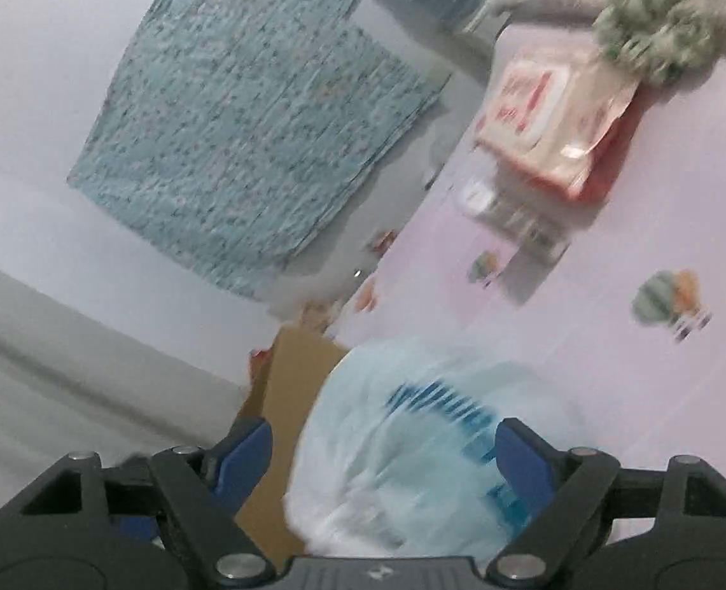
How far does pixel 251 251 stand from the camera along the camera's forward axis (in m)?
1.904

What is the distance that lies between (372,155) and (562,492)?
1798 mm

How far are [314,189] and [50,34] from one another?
4.530ft

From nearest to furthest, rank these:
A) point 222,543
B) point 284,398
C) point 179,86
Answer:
point 222,543 < point 284,398 < point 179,86

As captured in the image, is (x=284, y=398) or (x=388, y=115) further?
(x=388, y=115)

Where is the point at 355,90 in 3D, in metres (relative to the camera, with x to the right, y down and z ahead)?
(-0.034, -0.769, 1.659)

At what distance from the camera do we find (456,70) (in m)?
1.617

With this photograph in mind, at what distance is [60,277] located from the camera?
1.751 meters

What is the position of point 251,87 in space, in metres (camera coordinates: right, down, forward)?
(-0.420, -0.781, 1.618)

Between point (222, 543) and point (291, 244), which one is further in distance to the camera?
point (291, 244)

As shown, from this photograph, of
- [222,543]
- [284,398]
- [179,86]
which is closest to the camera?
[222,543]

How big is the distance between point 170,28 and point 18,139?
864mm

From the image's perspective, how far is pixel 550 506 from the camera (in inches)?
2.73

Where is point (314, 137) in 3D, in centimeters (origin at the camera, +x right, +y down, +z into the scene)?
(-18.9, -60.3, 172.7)

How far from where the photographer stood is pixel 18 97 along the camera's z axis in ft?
4.993

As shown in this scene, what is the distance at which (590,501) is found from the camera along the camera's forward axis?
0.070 metres

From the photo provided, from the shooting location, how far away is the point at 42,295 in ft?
5.541

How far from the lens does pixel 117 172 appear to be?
172.8 centimetres

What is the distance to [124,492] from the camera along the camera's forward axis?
0.078m

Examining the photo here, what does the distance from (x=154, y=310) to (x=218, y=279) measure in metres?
0.316

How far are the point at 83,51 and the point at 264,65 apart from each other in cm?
80.2

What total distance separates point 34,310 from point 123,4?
1.313 meters

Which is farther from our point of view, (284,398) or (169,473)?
(284,398)
